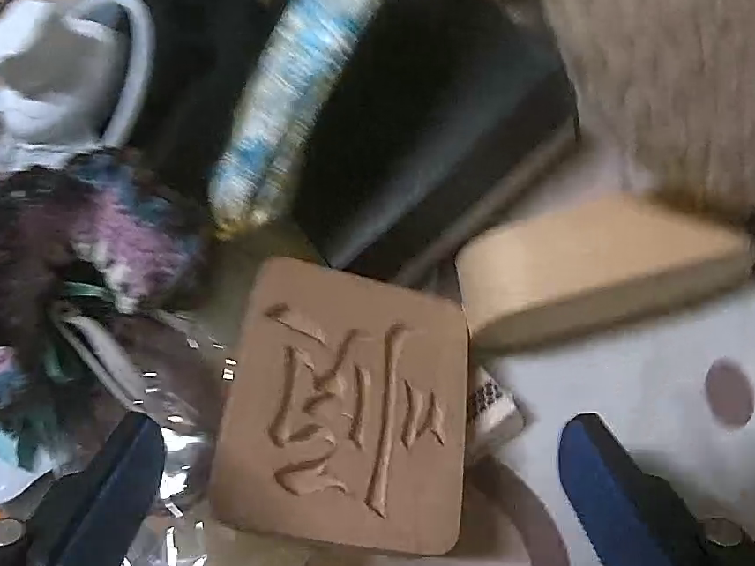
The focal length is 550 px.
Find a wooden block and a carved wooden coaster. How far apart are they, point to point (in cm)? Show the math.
Wooden block: at (591, 264), depth ~ 12.2 cm
Carved wooden coaster: at (347, 404), depth ~ 12.5 cm
Offset in the image plane ~ 6.7 cm
Depth offset = 12.5 - 12.2 = 0.3 cm
Straight-line distance = sqrt(offset in the image plane**2 + depth offset**2) = sqrt(6.7**2 + 0.3**2) = 6.7 cm
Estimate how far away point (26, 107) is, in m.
0.15
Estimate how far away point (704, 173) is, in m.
0.10
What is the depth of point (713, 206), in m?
0.11
